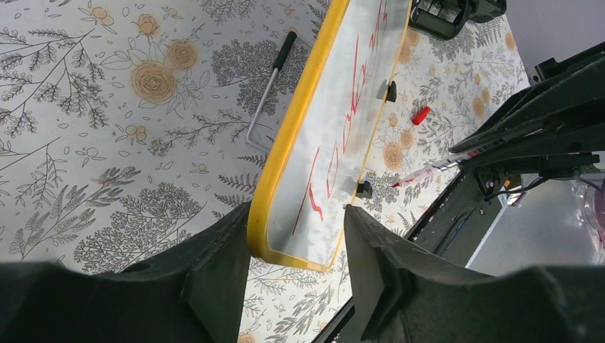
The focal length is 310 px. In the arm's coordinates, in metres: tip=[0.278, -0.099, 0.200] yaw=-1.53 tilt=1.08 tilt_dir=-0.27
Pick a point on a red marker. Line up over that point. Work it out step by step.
Red marker: at (423, 113)
Going straight down, the gripper lands at: (293, 213)
Gap right in the picture ≈ 0.325 m
Gap up in the picture ≈ 0.157 m
Picture right, in the arm's axes = (cos(yaw), sin(yaw)) = (cos(-1.53), sin(-1.53)) = (0.041, -0.999)
Picture up, in the arm's axes = (-sin(yaw), cos(yaw)) = (0.999, 0.041)
Move = gap right × picture right + gap up × picture up = 0.325 × (0.041, -0.999) + 0.157 × (0.999, 0.041) = (0.170, -0.318) m
New position = tip + move = (0.278, -0.099) + (0.170, -0.318) = (0.448, -0.417) m
Length of the move = √(0.170² + (-0.318)²) = 0.361 m
Already lined up (within 0.02 m)? 0.361 ≥ 0.02, so no
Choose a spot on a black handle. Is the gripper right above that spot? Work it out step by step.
Black handle: at (278, 64)
Going straight down, the gripper lands at: (293, 213)
Gap right in the picture ≈ 0.071 m (measured parallel to the ground, though from here the point appears left of the landing spot)
Gap up in the picture ≈ 0.172 m
Picture right, in the arm's axes = (cos(yaw), sin(yaw)) = (cos(-1.53), sin(-1.53)) = (0.041, -0.999)
Picture up, in the arm's axes = (-sin(yaw), cos(yaw)) = (0.999, 0.041)
Move = gap right × picture right + gap up × picture up = 0.071 × (0.041, -0.999) + 0.172 × (0.999, 0.041) = (0.175, -0.064) m
New position = tip + move = (0.278, -0.099) + (0.175, -0.064) = (0.453, -0.163) m
Length of the move = √(0.175² + (-0.064)²) = 0.186 m
Lined up (within 0.02 m)? 0.186 ≥ 0.02, so no
